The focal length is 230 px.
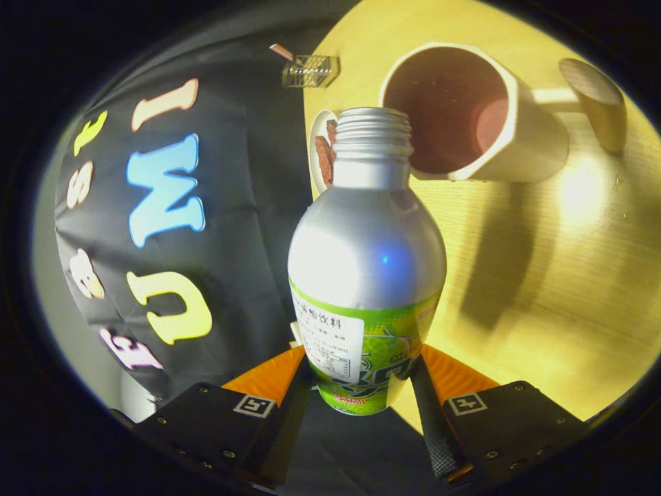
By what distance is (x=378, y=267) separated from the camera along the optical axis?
0.067 metres

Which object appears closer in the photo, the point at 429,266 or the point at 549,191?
the point at 429,266

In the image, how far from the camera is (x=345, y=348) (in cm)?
8.2

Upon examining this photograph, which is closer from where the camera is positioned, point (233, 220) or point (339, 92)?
point (339, 92)

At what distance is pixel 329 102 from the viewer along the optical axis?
0.410 m

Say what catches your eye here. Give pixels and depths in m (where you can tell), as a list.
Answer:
- cup [473, 114]: 0.130 m
- plate [323, 151]: 0.442 m
- bottle [366, 262]: 0.067 m
- grained wooden table [569, 289]

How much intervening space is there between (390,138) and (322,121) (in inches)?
18.02

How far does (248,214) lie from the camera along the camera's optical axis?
0.667 metres

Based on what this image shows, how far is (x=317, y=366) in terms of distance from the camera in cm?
10.2

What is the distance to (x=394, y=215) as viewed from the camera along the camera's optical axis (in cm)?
7.0

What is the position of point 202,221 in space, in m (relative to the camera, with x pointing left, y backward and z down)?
(0.414, -0.635, -0.099)

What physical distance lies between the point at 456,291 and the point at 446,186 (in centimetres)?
13.6

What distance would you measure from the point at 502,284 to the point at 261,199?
665 millimetres

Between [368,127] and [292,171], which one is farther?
[292,171]

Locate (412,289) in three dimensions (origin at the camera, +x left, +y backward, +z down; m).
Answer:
(-0.027, -0.069, 0.016)

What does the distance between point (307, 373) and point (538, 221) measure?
0.212 meters

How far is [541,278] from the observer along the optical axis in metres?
0.122

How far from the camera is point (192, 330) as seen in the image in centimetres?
66.2
